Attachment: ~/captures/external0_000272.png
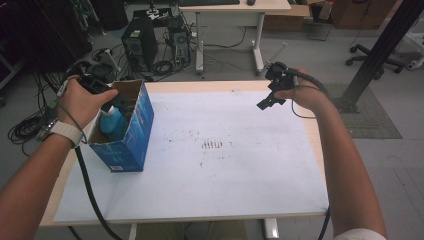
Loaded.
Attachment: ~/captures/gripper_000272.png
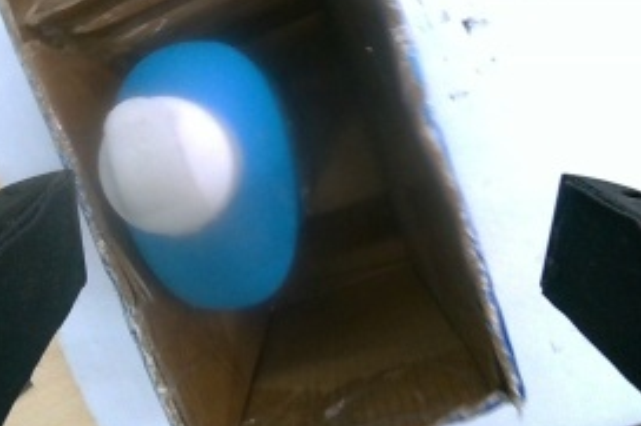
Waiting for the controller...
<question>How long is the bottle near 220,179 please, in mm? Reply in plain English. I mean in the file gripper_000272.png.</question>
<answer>Based on the photo, the length of the bottle near 220,179 is estimated at 81 mm.</answer>
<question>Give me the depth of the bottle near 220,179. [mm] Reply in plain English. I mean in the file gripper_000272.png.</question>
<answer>The bottle near 220,179 sits 118 mm from the camera.</answer>
